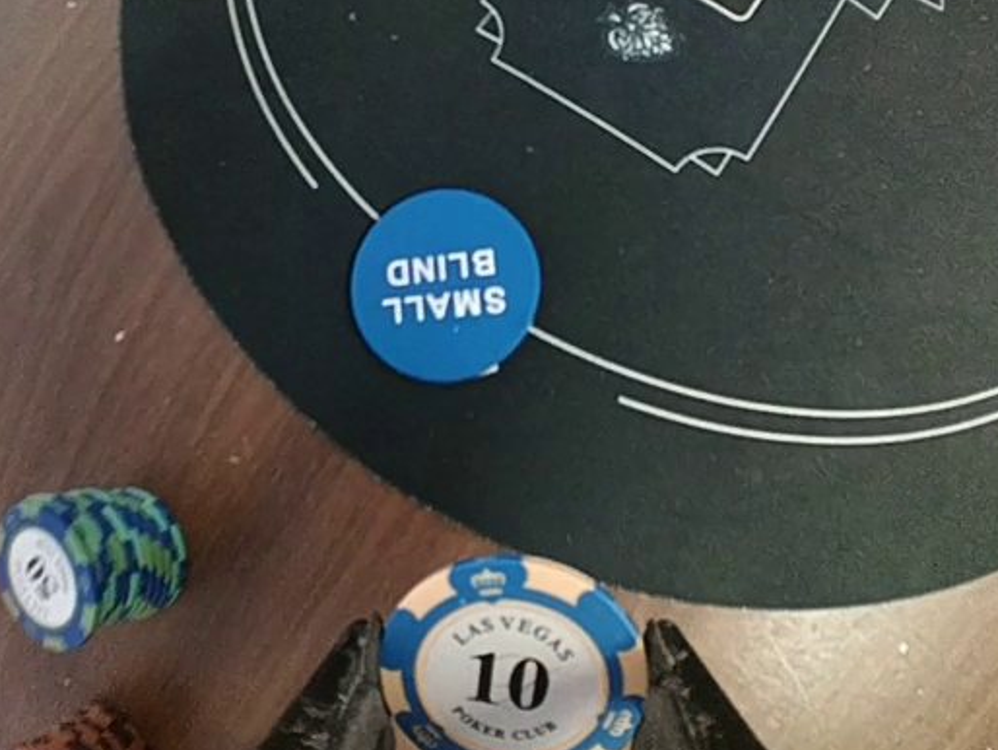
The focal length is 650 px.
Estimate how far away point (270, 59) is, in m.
0.18
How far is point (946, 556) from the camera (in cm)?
14.4
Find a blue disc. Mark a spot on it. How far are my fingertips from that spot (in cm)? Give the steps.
Where the fingertips would meet: at (513, 655), depth ≈ 9.3 cm
Blue disc: at (447, 269), depth ≈ 16.2 cm
Forward = object depth - fingertip depth = 16.2 - 9.3 = 6.9 cm
Right of the fingertips ≈ -1.6 cm
Down from the fingertips ≈ -6.5 cm
Distance = √(forward² + right² + down²) = √(6.9² + (-1.6)² + (-6.5)²) = 9.6 cm
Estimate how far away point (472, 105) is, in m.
0.17
